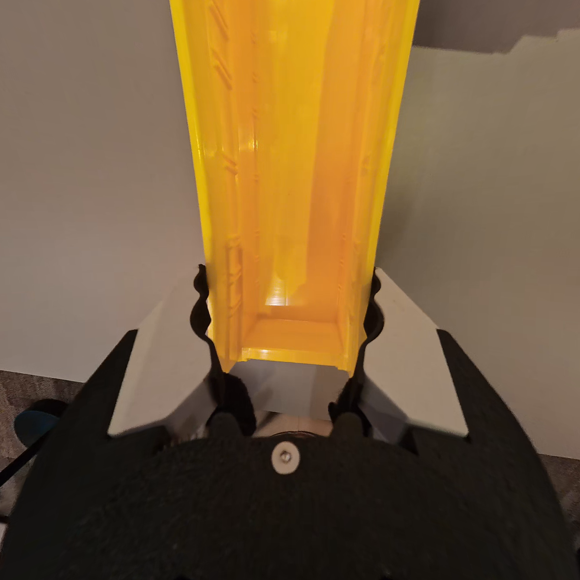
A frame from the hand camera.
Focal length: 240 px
In this picture, how far from the camera is the spot at pixel <291, 378>? (Unit: inches)

14.8

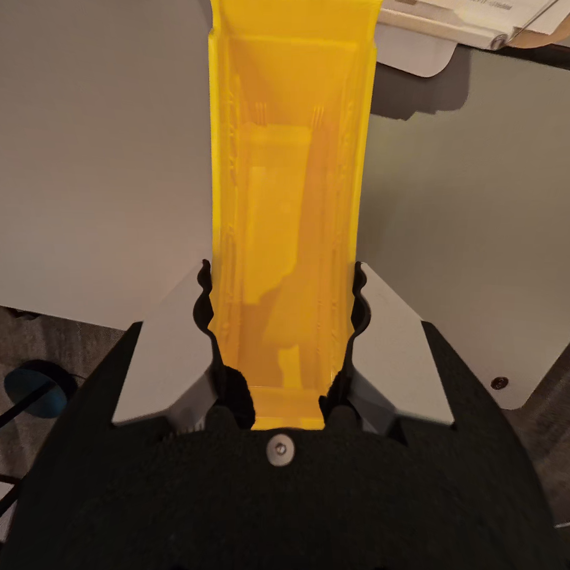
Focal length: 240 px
In this picture, how far from the camera is the spot at pixel <114, 386>? (Unit: inches)

2.6

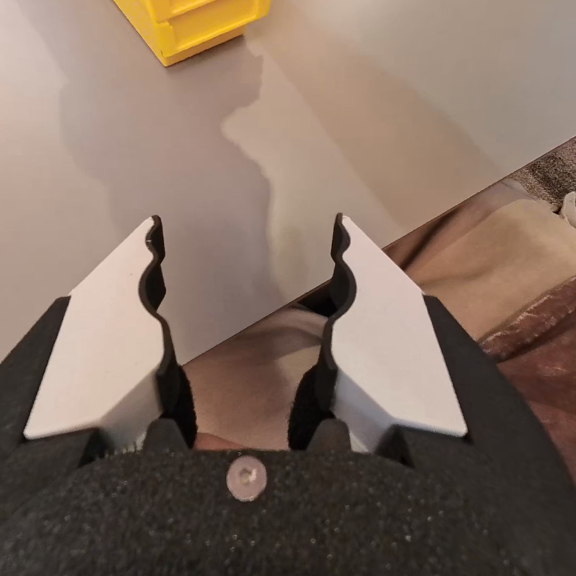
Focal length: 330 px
In this picture, how far from the camera is the spot at pixel <396, 204>? (Unit: inches)

9.7

